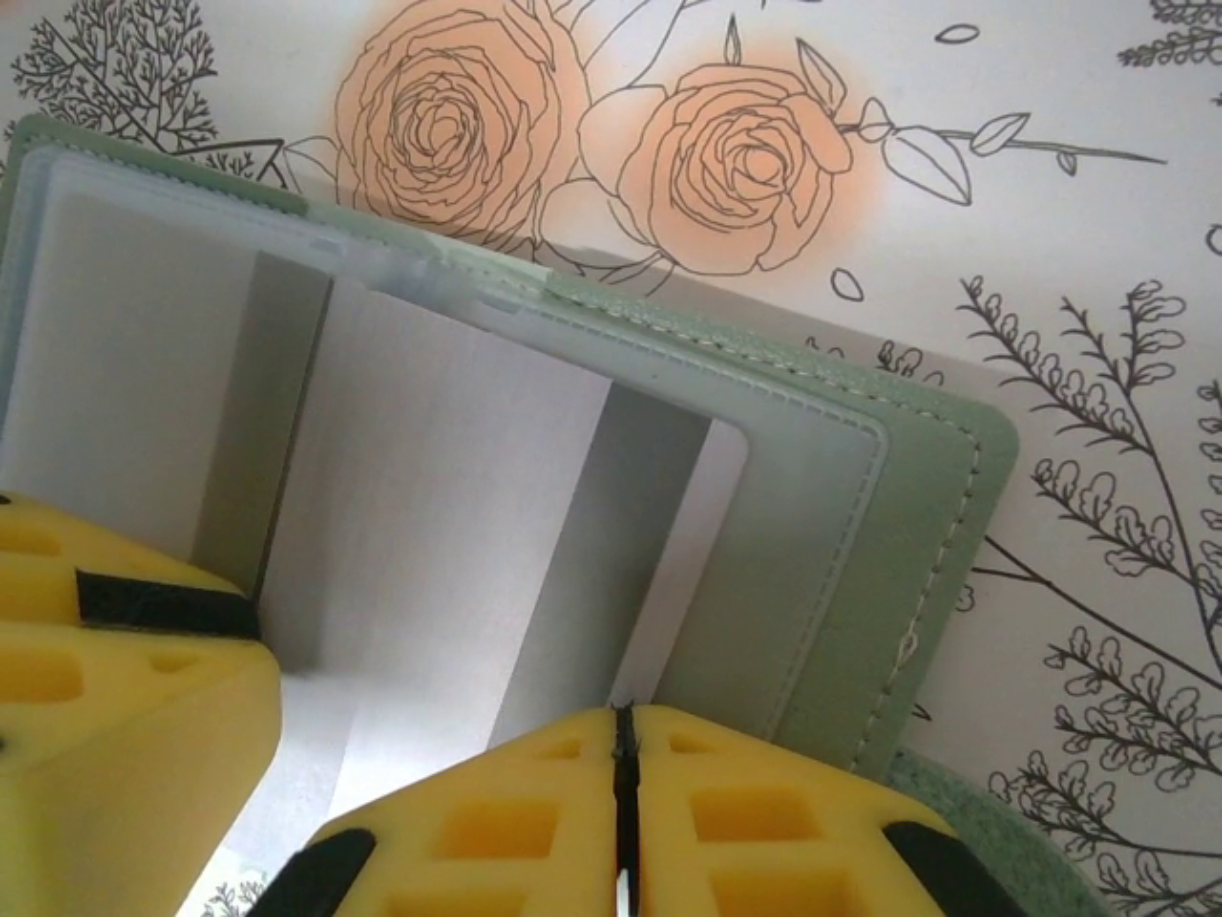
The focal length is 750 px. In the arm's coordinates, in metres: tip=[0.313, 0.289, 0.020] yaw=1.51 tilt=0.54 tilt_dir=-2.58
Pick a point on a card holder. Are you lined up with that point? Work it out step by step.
Card holder: pixel (917, 518)
Spot straight below the gripper: (636, 730)
Error right in the picture ~ 0.034 m
Error up in the picture ~ 0.028 m
Picture right, in the arm's axes = (cos(yaw), sin(yaw)) = (cos(1.51), sin(1.51)) = (0.061, 0.998)
Picture up, in the arm's axes = (-sin(yaw), cos(yaw)) = (-0.998, 0.061)
Move = error right * picture right + error up * picture up = 0.034 * (0.061, 0.998) + 0.028 * (-0.998, 0.061) = (-0.026, 0.036) m
Target = tip + move = (0.313, 0.289) + (-0.026, 0.036) = (0.287, 0.325) m
Length of the move = sqrt((-0.026)**2 + 0.036**2) = 0.044 m
Lined up (within 0.02 m)? 0.044 >= 0.02, so no
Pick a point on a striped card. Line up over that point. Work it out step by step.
Striped card: pixel (640, 518)
Spot straight below the gripper: (636, 730)
Error right in the picture ~ 0.001 m
Error up in the picture ~ 0.028 m
Picture right, in the arm's axes = (cos(yaw), sin(yaw)) = (cos(1.51), sin(1.51)) = (0.061, 0.998)
Picture up, in the arm's axes = (-sin(yaw), cos(yaw)) = (-0.998, 0.061)
Move = error right * picture right + error up * picture up = 0.001 * (0.061, 0.998) + 0.028 * (-0.998, 0.061) = (-0.028, 0.003) m
Target = tip + move = (0.313, 0.289) + (-0.028, 0.003) = (0.285, 0.292) m
Length of the move = sqrt((-0.028)**2 + 0.003**2) = 0.028 m
Lined up before the move (within 0.02 m)? 0.028 >= 0.02, so no
